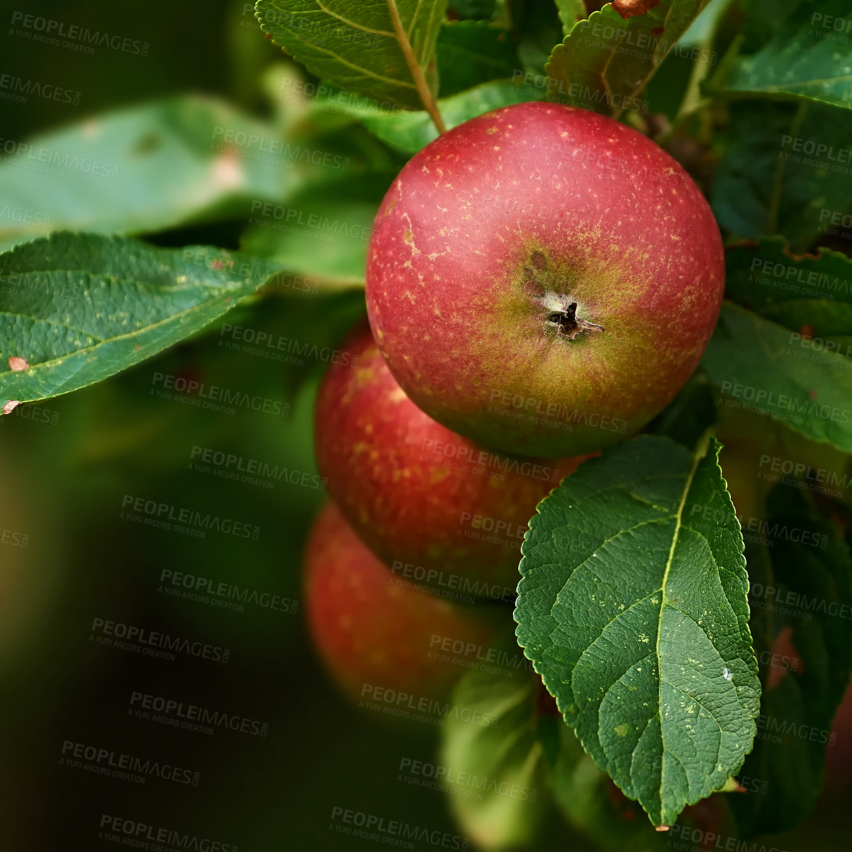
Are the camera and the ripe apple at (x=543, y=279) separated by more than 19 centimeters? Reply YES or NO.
YES.
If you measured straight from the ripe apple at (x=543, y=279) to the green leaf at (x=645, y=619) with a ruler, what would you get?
Around 7 centimeters.
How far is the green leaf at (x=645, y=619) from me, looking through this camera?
Around 27 centimeters.
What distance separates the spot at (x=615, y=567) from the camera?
Around 27 centimeters.
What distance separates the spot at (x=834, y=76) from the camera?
Around 29 centimeters.
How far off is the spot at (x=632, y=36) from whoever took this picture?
Around 27 centimeters.
